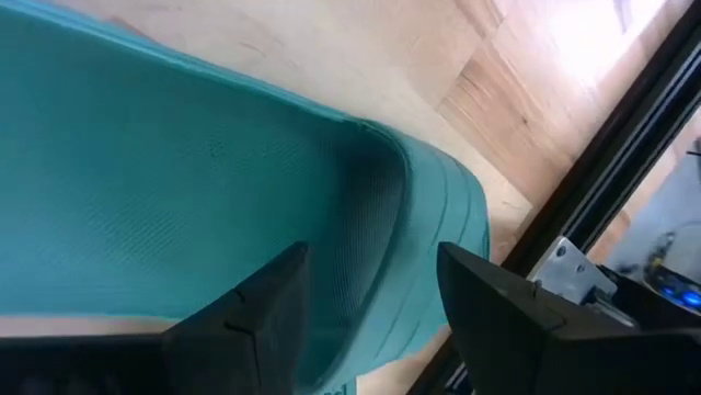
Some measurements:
Query: How far is the spot at pixel x=421, y=102 located from the spot at pixel x=91, y=81 (cm)?
Result: Roughly 15.0 cm
Query: How far is the spot at pixel x=254, y=256 located from the spot at pixel x=129, y=260 (cm)?
Result: Roughly 5.2 cm
Query: How far is the spot at pixel x=320, y=206 located from the spot at pixel x=540, y=155 (cm)?
Result: Roughly 19.6 cm
Query: Distance of the spot at pixel x=421, y=102 from the lens (cm)?
Result: Roughly 19.8 cm
Query: Estimate the distance between the camera and the spot at pixel x=540, y=155. (Unit: cm)
Result: Roughly 27.9 cm
